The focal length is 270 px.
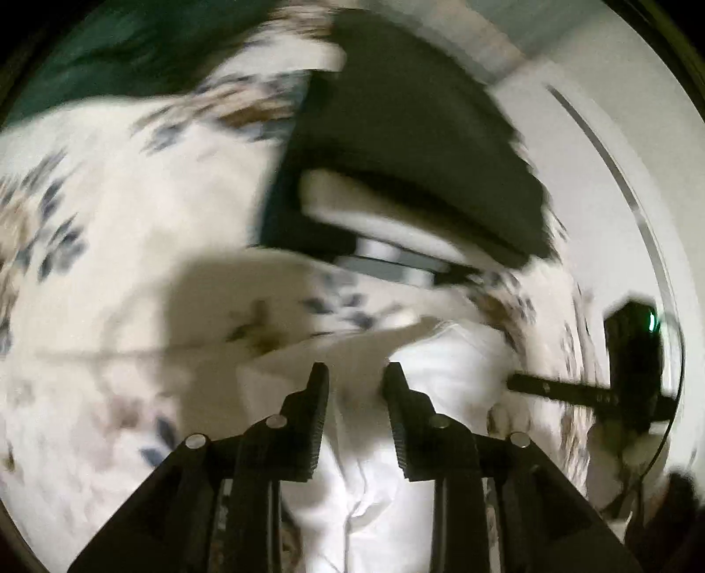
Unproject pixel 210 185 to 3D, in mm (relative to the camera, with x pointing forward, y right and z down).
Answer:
(214, -137, -106)

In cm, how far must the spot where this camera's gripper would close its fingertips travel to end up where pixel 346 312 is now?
12.4

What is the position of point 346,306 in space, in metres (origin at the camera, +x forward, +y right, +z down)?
(0.254, -0.008, 0.008)

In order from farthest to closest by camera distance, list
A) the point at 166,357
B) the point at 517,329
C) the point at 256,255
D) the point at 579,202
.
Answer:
the point at 579,202 → the point at 517,329 → the point at 256,255 → the point at 166,357

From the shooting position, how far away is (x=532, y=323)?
43.3 cm

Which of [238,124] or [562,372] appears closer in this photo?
[238,124]

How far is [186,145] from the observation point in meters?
0.208

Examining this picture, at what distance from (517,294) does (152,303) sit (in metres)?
0.523

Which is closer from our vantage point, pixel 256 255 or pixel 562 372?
pixel 256 255

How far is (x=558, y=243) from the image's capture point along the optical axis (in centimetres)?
66.4

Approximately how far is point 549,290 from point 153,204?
2.372ft

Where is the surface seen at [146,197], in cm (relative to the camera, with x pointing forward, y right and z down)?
(17.8, -18.8, -9.1)

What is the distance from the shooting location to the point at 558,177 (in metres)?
0.777

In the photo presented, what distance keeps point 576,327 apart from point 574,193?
546 mm

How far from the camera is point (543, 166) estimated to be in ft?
2.713

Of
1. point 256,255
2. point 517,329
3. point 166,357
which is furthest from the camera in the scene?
point 517,329

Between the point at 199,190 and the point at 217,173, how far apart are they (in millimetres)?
28

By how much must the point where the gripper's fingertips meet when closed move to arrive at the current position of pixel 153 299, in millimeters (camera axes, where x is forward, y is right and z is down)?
(35, -156, -34)

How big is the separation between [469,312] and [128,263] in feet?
1.270

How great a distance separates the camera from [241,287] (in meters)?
0.208

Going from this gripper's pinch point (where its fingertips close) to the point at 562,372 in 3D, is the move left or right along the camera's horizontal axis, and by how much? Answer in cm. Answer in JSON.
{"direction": "right", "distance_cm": 46.3}

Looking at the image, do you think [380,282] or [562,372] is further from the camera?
[562,372]

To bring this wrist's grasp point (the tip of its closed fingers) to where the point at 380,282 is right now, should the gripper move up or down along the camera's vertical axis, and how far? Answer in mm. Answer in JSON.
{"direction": "up", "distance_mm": 51}

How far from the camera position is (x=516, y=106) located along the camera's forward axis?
0.899 metres

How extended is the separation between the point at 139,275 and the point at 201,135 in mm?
167

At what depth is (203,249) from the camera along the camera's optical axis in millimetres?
199

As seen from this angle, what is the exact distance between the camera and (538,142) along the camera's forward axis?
0.833 metres
